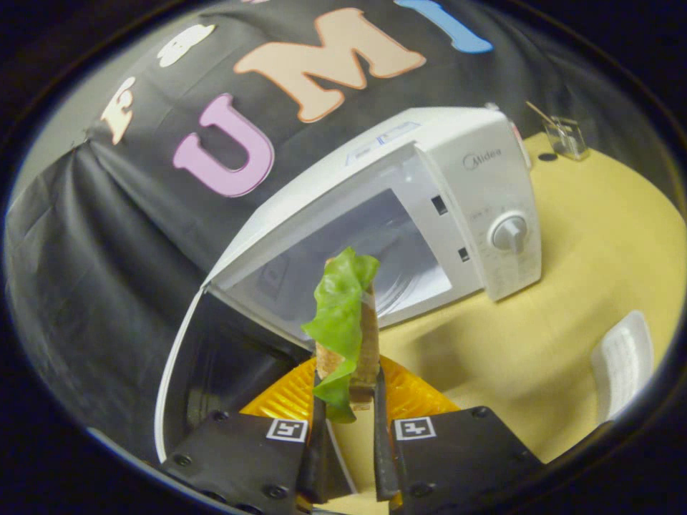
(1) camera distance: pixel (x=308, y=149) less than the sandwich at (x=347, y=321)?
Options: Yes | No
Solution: No
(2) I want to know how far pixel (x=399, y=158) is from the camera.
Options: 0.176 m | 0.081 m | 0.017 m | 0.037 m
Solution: 0.176 m
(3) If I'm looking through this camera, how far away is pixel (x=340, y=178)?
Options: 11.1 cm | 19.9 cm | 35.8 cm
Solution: 19.9 cm
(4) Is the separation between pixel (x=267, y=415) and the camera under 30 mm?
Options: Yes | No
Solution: No
